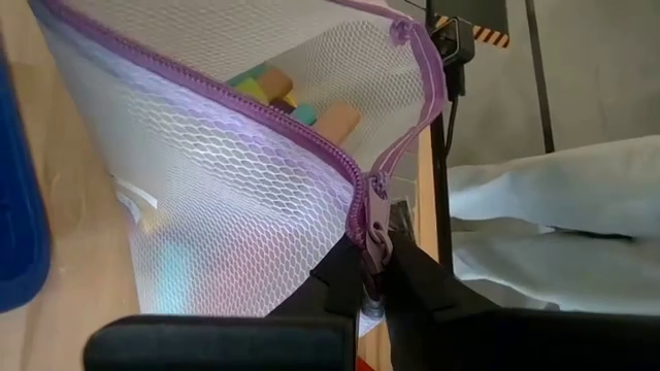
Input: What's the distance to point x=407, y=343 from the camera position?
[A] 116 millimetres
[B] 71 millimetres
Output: B
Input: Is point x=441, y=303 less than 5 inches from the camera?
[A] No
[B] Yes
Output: B
